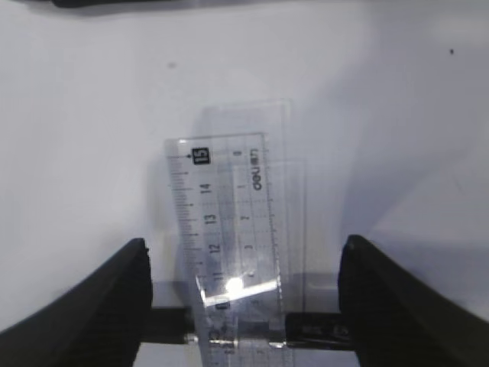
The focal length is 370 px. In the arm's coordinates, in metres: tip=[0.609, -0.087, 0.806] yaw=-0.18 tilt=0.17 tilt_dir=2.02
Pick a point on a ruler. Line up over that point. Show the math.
Ruler: at (229, 229)
Spot straight below the gripper: (242, 247)
Gap right in the image ≈ -0.004 m
Gap up in the image ≈ 0.008 m
Image right, in the arm's axes = (cos(yaw), sin(yaw)) = (cos(-0.18), sin(-0.18)) = (0.984, -0.179)
Image up, in the arm's axes = (-sin(yaw), cos(yaw)) = (0.179, 0.984)
Move = gap right × image right + gap up × image up = -0.004 × (0.984, -0.179) + 0.008 × (0.179, 0.984) = (-0.003, 0.009) m
New position = tip + move = (0.609, -0.087) + (-0.003, 0.009) = (0.606, -0.078) m
Distance to move = √((-0.003)² + 0.009²) = 0.009 m
Already lined up (within 0.02 m)? 0.009 < 0.02, so yes
